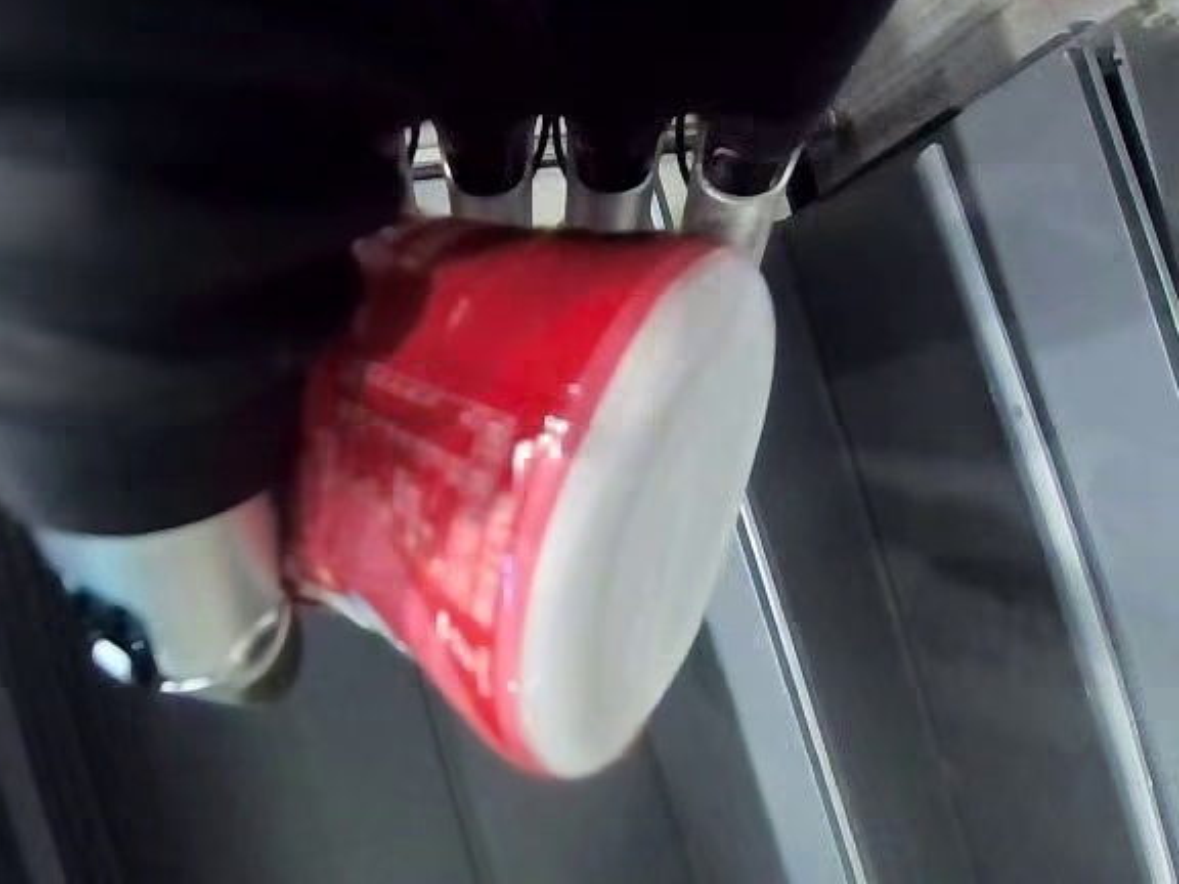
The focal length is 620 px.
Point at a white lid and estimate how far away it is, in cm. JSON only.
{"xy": [643, 514], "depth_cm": 7.1}
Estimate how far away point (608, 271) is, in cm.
6.9
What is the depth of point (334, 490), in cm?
7.8
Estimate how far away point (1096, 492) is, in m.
0.500
